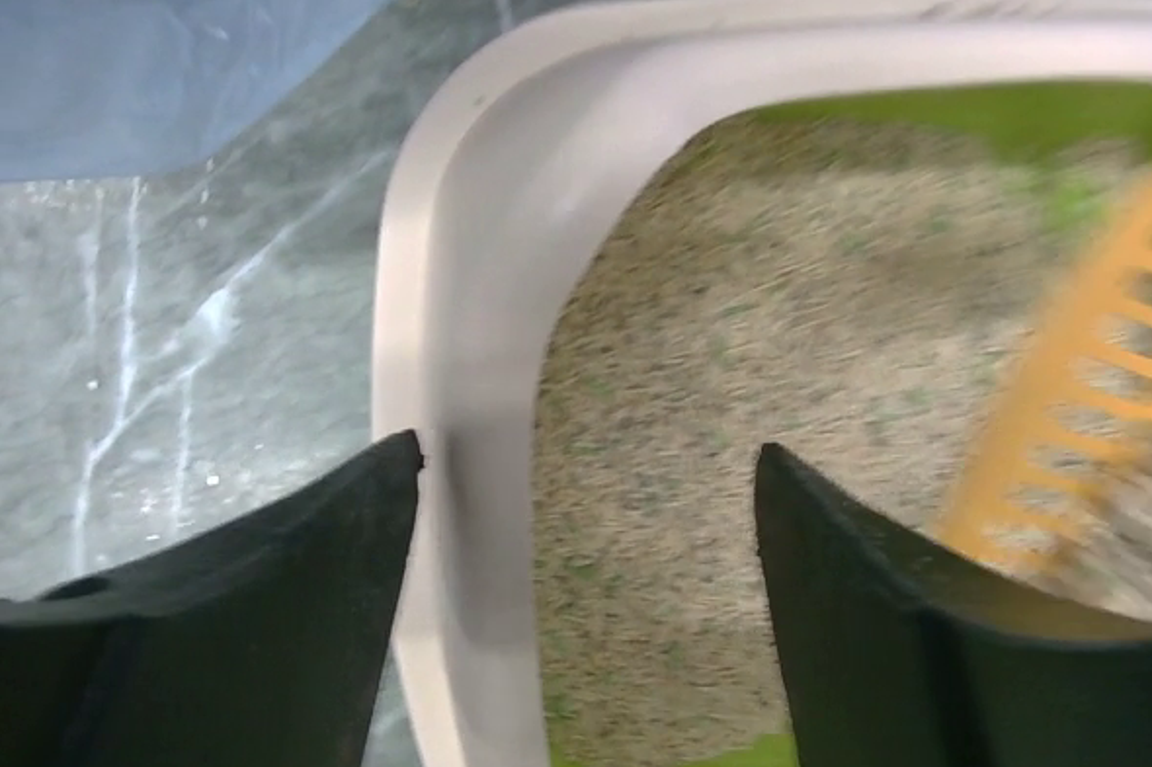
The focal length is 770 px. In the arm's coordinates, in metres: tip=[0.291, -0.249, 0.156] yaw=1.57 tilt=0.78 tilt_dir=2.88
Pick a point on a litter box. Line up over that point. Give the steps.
Litter box: at (545, 135)
Going straight down, the gripper lands at: (512, 363)
Offset right in the image ≈ -0.008 m (as if seen from straight overhead; perspective puts the point's pixel right of the landing spot)
Offset up in the image ≈ 0.060 m
Image right, in the arm's axes = (cos(yaw), sin(yaw)) = (cos(1.57), sin(1.57)) = (0.001, 1.000)
Image up, in the arm's axes = (-sin(yaw), cos(yaw)) = (-1.000, 0.001)
Move = offset right × image right + offset up × image up = -0.008 × (0.001, 1.000) + 0.060 × (-1.000, 0.001) = (-0.060, -0.008) m
Goal = tip + move = (0.291, -0.249) + (-0.060, -0.008) = (0.231, -0.257) m
Length of the move = √((-0.060)² + (-0.008)²) = 0.061 m
Lined up before moving (within 0.02 m)? 0.061 ≥ 0.02, so no
